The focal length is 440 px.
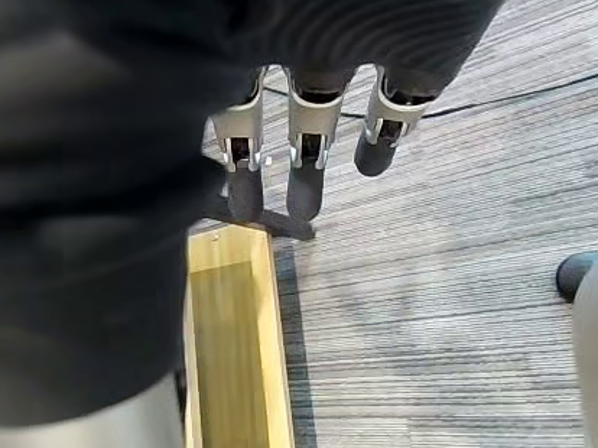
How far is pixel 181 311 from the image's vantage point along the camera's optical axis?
66 mm

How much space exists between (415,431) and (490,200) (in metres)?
0.305

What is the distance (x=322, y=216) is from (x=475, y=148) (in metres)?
0.228

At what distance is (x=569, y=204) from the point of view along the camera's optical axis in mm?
498

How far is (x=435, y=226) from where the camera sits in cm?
57.0

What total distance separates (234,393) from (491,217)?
1.317 feet

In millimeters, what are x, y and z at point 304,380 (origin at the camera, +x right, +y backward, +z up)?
(7, -640, -233)

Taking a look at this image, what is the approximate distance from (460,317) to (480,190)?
0.160m

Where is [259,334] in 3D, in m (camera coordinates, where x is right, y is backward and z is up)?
(-0.053, -0.575, -0.148)

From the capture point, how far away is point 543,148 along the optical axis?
0.517 m

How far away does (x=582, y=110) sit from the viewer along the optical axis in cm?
50.2

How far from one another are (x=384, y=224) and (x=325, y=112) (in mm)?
486

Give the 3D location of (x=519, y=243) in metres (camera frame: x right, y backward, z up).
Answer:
(0.259, -0.520, -0.023)

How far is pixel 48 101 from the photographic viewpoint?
41 mm

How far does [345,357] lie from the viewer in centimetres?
61.3

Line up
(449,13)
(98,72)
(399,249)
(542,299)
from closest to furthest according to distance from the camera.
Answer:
(98,72) < (449,13) < (542,299) < (399,249)

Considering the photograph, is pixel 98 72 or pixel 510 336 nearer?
pixel 98 72

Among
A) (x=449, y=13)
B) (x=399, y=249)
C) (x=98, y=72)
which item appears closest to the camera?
(x=98, y=72)

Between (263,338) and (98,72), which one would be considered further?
(263,338)

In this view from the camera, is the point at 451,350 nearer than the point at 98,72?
No

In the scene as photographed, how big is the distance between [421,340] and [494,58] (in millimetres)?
370

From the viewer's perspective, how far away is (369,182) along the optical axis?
24.52 inches

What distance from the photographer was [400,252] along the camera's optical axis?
589 mm
